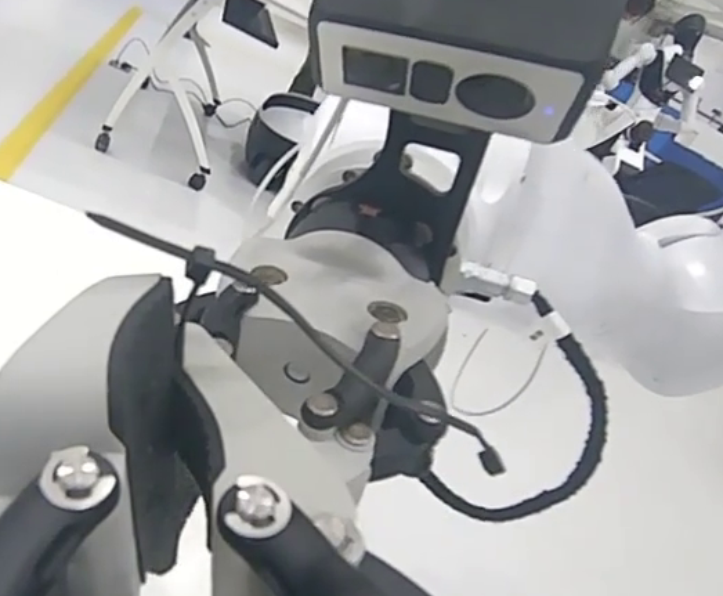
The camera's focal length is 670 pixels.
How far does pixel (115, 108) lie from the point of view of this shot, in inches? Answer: 100.9 in
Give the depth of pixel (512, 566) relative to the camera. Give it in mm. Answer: 1828 mm
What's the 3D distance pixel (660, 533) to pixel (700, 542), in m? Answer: 0.149 m
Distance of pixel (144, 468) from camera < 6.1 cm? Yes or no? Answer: No
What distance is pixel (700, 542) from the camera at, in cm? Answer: 233.1 cm
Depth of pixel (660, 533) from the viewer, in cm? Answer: 228.3 cm
